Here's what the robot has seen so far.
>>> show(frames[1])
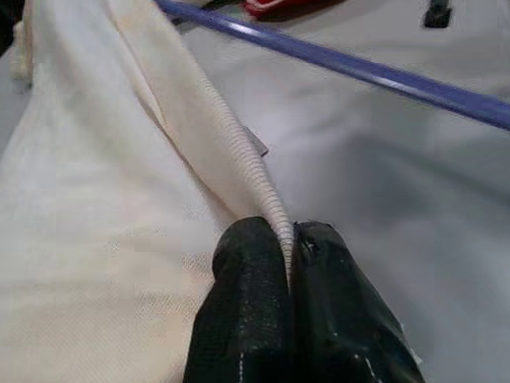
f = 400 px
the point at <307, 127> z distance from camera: 29.1cm
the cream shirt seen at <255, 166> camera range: 9.5cm
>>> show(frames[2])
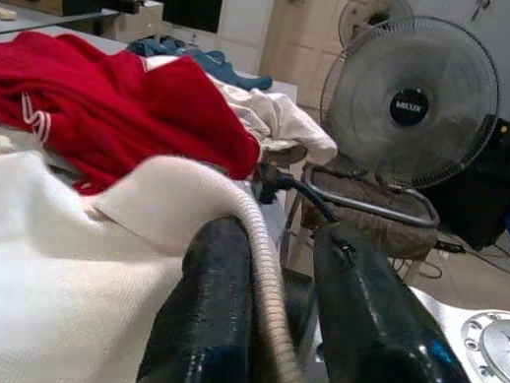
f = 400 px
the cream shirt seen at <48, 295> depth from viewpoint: 10.5cm
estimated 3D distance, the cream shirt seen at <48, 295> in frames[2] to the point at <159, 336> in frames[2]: 6.0cm
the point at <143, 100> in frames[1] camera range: 14.0cm
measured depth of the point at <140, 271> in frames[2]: 10.6cm
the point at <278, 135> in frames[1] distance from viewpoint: 29.6cm
